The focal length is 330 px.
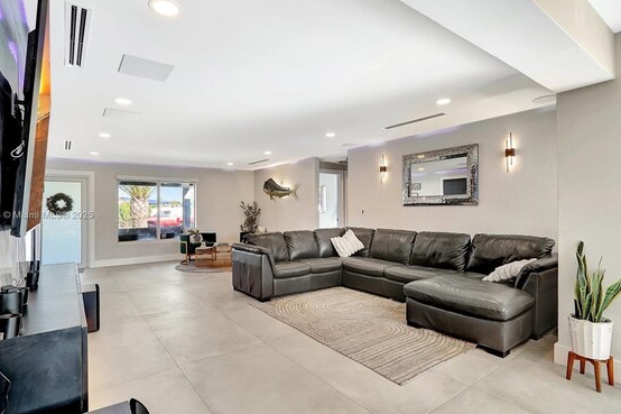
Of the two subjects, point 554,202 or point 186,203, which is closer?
point 554,202

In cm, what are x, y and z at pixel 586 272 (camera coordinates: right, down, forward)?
(209, 49, 249)

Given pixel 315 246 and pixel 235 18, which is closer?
pixel 235 18

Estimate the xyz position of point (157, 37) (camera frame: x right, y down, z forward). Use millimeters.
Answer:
(-1031, -1137, 2234)

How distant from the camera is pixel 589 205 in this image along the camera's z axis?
2493 mm

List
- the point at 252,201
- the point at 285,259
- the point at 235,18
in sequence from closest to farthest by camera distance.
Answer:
the point at 235,18 < the point at 285,259 < the point at 252,201

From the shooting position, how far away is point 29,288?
241cm

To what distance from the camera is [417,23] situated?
2.07 metres

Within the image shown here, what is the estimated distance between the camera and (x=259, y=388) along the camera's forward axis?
2.26 metres

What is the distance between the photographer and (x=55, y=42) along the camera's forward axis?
2.25m

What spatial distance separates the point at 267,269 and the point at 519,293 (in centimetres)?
289

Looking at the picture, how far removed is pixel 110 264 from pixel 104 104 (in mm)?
5343

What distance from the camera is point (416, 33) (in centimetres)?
220

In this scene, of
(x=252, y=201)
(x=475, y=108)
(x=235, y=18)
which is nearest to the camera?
(x=235, y=18)

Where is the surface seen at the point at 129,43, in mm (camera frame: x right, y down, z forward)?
(-1257, -1133, 2299)

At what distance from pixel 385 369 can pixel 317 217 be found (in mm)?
5176

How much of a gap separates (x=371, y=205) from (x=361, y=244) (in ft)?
2.96

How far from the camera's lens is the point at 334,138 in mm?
5526

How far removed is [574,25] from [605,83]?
88cm

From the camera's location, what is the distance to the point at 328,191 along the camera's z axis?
28.7ft

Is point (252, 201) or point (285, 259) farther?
point (252, 201)

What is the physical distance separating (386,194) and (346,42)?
392 centimetres

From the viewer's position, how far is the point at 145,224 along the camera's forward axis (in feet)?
27.1
